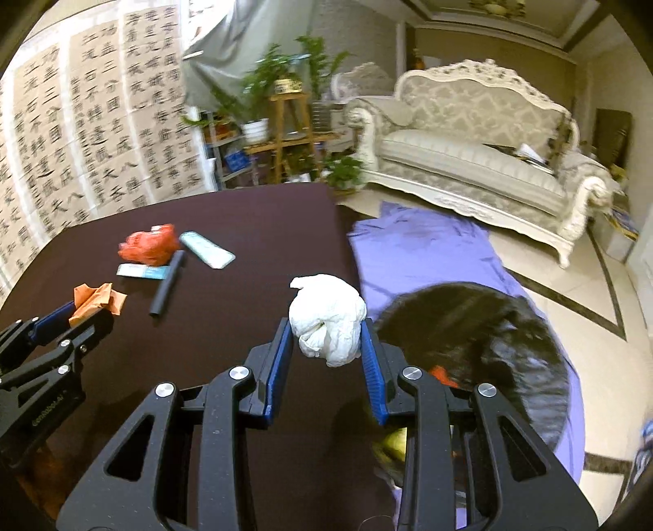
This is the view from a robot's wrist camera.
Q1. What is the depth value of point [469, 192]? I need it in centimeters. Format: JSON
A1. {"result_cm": 132}

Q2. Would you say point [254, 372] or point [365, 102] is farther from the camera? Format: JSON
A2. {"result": "point [365, 102]"}

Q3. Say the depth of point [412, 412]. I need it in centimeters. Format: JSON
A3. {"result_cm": 6}

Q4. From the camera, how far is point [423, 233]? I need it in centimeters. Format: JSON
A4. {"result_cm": 137}

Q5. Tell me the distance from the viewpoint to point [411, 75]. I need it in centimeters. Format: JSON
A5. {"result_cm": 169}

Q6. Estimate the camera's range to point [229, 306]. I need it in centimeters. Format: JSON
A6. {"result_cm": 21}

